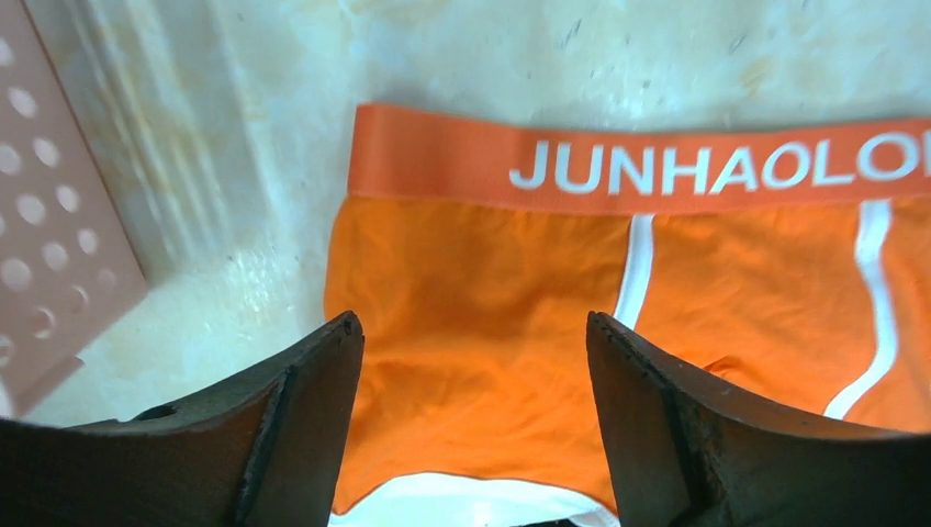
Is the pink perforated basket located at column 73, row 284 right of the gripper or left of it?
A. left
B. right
A. left
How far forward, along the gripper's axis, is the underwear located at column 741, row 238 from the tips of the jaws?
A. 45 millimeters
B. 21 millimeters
A. 45 millimeters
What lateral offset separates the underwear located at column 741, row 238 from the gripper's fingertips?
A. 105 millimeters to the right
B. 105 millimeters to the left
A. 105 millimeters to the right
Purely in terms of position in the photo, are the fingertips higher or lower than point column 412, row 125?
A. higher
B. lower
B. lower
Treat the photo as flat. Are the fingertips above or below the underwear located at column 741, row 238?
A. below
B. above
A. below
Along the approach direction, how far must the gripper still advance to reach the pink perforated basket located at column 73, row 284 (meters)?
0.007 meters
